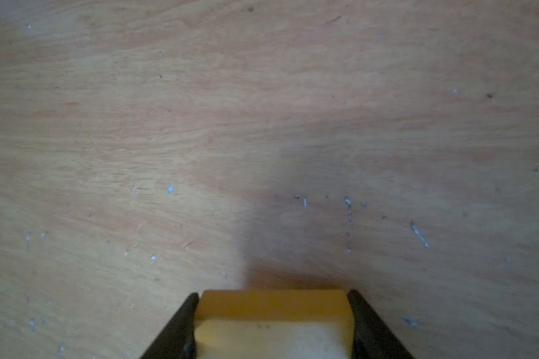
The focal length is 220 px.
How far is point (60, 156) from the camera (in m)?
0.180
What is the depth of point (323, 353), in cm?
7.9
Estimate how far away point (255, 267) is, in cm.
11.6
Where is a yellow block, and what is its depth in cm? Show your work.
Location: (262, 332)
Opposite edges: (194, 333), (353, 333)
Size in the image = 353 - 194 = 159 px
Real size ~ 5.6 cm
Depth = focal length * real size / size in the image = 220 * 5.6 / 159 = 7.7 cm
